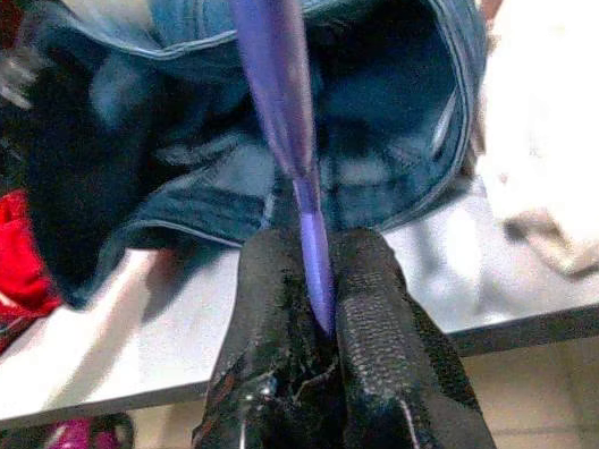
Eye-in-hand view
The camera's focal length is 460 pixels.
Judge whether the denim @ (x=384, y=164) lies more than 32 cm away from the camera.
no
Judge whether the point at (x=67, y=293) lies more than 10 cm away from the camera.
yes
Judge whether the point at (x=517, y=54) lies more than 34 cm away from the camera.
no
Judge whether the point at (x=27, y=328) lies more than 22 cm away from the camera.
yes
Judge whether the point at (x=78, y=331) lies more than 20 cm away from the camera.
yes
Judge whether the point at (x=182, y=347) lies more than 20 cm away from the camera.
yes
